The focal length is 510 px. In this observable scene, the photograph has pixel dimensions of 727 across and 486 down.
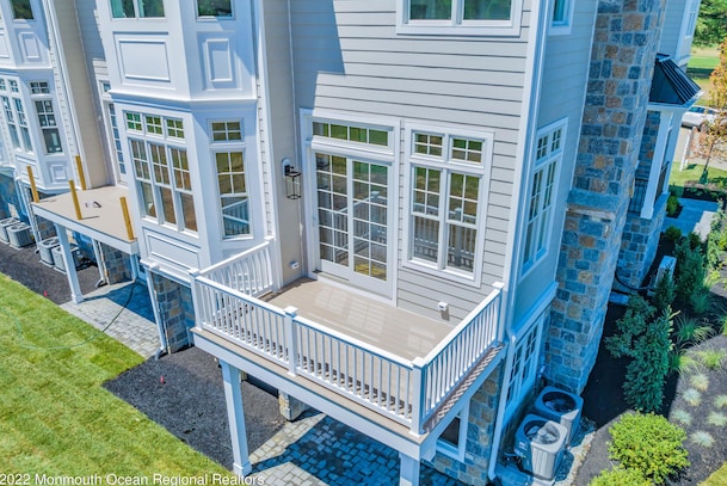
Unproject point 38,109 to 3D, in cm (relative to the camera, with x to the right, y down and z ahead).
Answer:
(-822, -338, 1314)

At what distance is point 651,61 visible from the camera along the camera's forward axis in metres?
8.25

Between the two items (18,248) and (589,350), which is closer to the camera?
(589,350)

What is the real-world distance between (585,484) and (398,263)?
14.7 feet

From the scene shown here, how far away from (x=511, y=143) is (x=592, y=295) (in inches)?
158

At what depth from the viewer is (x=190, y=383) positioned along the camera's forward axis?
10.3 m

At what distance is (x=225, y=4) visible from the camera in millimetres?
7307

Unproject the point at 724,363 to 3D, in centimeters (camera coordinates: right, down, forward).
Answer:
(723, 242, 1021)

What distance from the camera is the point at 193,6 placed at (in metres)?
7.26

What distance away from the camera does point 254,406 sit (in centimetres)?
977

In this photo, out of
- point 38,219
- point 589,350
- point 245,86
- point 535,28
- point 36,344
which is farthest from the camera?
point 38,219

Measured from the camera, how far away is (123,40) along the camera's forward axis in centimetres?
820

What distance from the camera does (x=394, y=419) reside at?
583 cm

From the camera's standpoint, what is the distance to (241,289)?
26.8ft

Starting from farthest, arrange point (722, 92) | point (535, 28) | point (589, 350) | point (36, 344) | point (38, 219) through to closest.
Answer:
point (722, 92)
point (38, 219)
point (36, 344)
point (589, 350)
point (535, 28)

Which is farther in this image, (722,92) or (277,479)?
(722,92)

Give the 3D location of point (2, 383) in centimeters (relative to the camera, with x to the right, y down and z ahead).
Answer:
(-713, 279, 1022)

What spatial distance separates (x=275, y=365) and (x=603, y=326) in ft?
24.1

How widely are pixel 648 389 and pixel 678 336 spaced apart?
2.49 metres

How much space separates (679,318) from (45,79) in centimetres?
1602

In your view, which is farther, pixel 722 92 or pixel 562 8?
pixel 722 92

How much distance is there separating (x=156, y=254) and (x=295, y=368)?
465 centimetres

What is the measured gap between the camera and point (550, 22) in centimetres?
572
